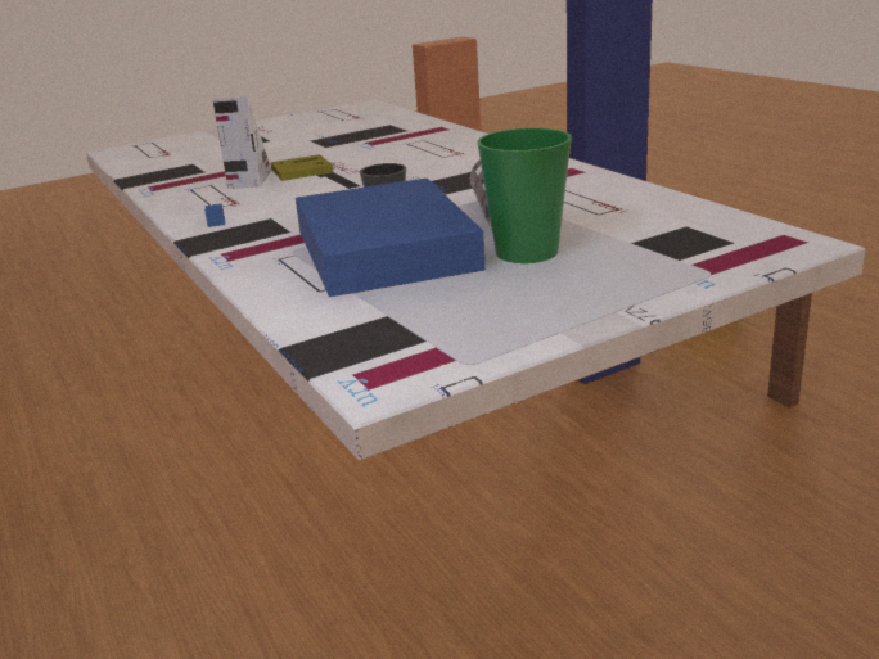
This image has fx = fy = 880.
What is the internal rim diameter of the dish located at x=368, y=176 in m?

0.053

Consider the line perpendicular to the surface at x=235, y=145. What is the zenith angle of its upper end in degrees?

90

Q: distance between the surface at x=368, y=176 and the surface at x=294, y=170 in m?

0.139

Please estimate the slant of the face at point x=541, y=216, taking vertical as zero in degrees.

7

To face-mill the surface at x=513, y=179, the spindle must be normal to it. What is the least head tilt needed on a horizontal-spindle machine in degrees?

7

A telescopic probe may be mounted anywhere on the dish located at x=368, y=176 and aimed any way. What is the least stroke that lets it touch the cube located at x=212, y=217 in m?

0.179

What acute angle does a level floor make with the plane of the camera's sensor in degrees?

64

